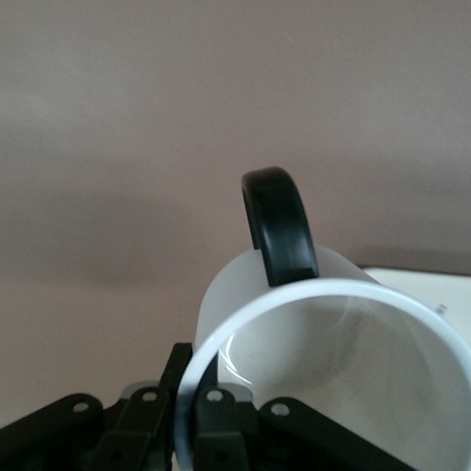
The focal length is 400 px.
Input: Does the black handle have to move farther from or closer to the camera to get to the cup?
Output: farther
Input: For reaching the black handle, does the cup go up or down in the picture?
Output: up
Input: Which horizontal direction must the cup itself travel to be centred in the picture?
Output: left
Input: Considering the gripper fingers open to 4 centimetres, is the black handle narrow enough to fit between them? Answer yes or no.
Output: Yes.
